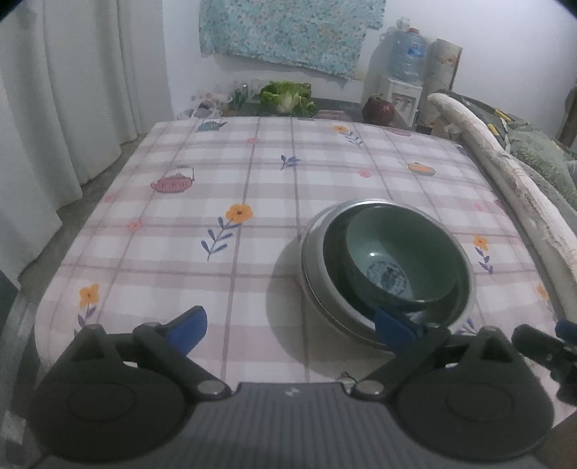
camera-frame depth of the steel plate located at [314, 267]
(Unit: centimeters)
About 23.2 centimeters from the camera.
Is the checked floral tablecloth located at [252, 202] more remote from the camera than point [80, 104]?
No
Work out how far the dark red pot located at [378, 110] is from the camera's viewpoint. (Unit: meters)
Roughly 0.674 meters.
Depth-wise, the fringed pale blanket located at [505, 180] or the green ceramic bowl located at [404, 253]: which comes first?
The green ceramic bowl sits closer.
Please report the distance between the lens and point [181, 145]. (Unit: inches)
Depth: 18.8 inches.
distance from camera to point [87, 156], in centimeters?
I'd say 111.7 centimeters.
